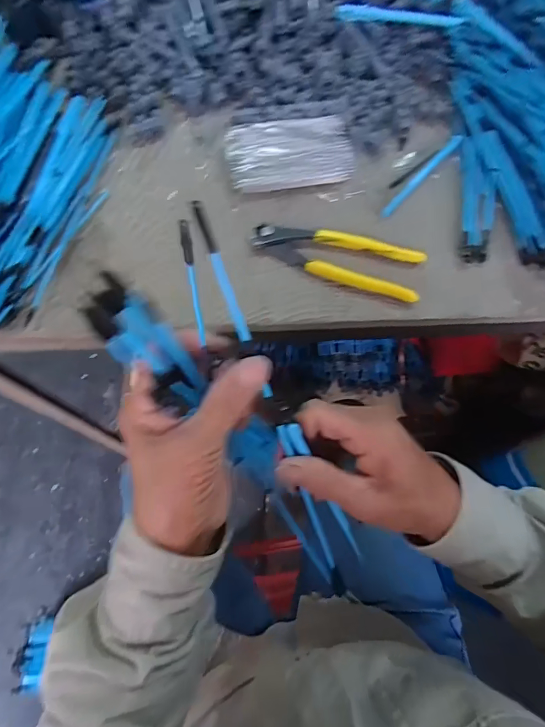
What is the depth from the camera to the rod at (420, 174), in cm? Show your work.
Opposite edges: (382, 215), (461, 136)
True size parallel to the image plane ≈ 11.9 cm
Apparent size = √((461 - 382)² + (215 - 136)²) = 112 px
Focal length ≈ 410 px
Depth = focal length · true size / apparent size = 410 · 11.9 / 112 = 43.6 cm
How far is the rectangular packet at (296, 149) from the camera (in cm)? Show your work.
Opposite edges: (225, 161), (352, 148)
True size parallel to the image plane ≈ 13.7 cm
Apparent size = √((352 - 225)² + (161 - 148)²) = 128 px
Depth = focal length · true size / apparent size = 410 · 13.7 / 128 = 43.9 cm
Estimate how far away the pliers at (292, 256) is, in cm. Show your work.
Opposite edges: (254, 250), (415, 292)
True size parallel to the image plane ≈ 15.9 cm
Apparent size = √((415 - 254)² + (292 - 250)²) = 166 px
Depth = focal length · true size / apparent size = 410 · 15.9 / 166 = 39.3 cm
